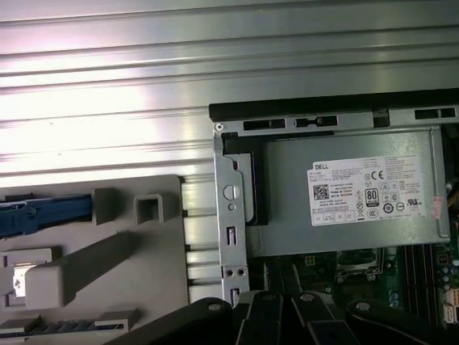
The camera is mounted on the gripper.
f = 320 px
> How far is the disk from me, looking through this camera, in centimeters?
25.1 cm.
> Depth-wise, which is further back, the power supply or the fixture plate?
The fixture plate.
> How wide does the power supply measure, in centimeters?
7.8 cm.
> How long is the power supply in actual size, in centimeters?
12.3 cm.
